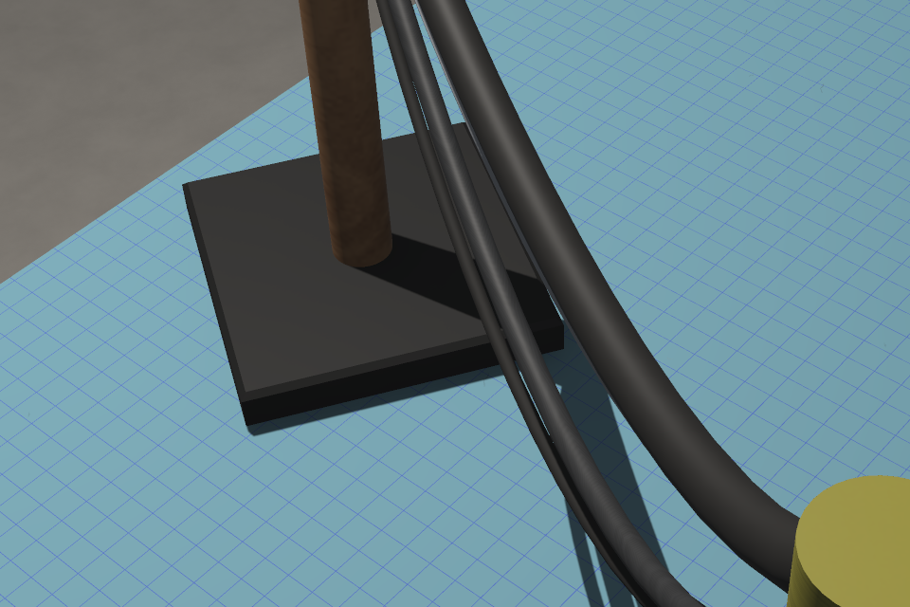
Question: Farther one, the surface at (75, 51) or the surface at (414, 266)?
Answer: Looks like the surface at (75, 51).

Question: How far is the surface at (81, 46) from me, looking through this camera?
Answer: It's about 1940 mm away.

Question: I'd like to know which is nearer the camera: the surface at (693, 500) or the surface at (549, 577).
Answer: The surface at (693, 500) is closer.

